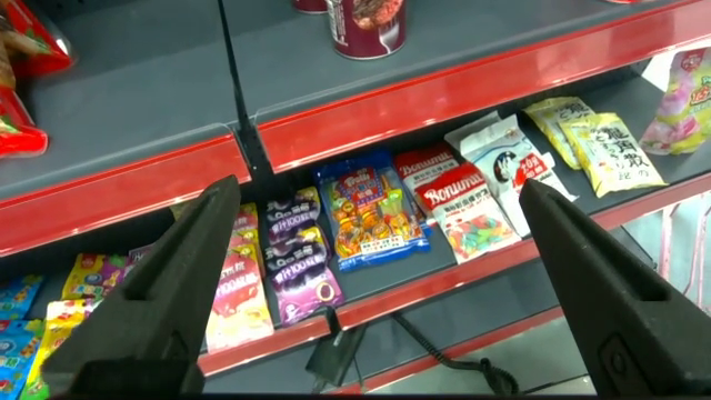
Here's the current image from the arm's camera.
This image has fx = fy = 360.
Input: Quick one: pixel column 104, row 131 or pixel column 411, row 273, which is farther out from the camera?
Output: pixel column 411, row 273
Input: Between pixel column 550, row 157 and pixel column 403, row 377, what's the distance (cm)?
Output: 67.0
Input: From the camera's point of view, which is nearer: pixel column 239, row 143 or pixel column 452, row 176?
Output: pixel column 239, row 143
Input: How far from the camera would you say pixel column 550, row 157 is (cm)?
Output: 71.0
Input: Okay, pixel column 403, row 377 versus pixel column 640, row 273: which one's closer to the camera?
Output: pixel column 640, row 273
Input: What distance separates pixel column 452, row 176 from pixel column 411, row 273 (cm)?
Output: 20.6
